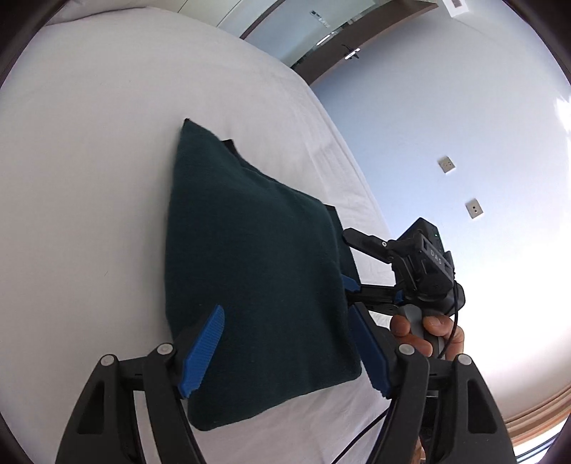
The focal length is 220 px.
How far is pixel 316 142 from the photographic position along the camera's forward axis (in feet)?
1.74

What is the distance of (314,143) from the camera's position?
515 mm

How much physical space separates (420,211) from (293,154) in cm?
111.8

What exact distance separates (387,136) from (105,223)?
5.459ft

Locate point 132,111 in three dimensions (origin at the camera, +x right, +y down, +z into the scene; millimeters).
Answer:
(-198, -176, 189)

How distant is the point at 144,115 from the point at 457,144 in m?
1.55

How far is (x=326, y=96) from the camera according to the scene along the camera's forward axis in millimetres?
1678

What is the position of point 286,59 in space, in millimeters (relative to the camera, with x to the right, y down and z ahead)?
(-4, -2536, 2156)

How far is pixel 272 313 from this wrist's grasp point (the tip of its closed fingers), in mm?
49

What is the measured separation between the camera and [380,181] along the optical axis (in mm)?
1364

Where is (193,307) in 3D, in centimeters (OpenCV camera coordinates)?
(-6.7, 4.3, 14.4)

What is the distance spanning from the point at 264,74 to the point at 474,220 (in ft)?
4.19

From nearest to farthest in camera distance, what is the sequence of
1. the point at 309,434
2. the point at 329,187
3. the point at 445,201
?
the point at 309,434, the point at 329,187, the point at 445,201

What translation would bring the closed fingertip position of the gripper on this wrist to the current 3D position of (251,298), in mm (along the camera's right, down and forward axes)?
(-27, 5, 36)

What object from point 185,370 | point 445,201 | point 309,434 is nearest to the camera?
point 185,370

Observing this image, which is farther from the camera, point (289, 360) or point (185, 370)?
point (289, 360)

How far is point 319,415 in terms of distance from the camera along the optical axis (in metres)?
0.18

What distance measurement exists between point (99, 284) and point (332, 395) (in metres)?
0.26

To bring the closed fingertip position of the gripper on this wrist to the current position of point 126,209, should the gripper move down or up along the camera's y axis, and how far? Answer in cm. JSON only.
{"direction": "up", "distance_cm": 6.7}

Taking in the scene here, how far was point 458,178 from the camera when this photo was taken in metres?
0.98

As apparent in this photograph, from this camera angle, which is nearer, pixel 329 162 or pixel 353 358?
pixel 353 358

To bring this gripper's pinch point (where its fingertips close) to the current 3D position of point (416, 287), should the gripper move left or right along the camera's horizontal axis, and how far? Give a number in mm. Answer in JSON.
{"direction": "right", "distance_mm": 131}

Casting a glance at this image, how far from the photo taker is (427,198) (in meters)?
1.13

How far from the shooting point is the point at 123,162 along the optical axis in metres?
0.16

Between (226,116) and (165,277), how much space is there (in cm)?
29.8

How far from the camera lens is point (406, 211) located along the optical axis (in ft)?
4.06

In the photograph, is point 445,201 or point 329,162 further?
point 445,201
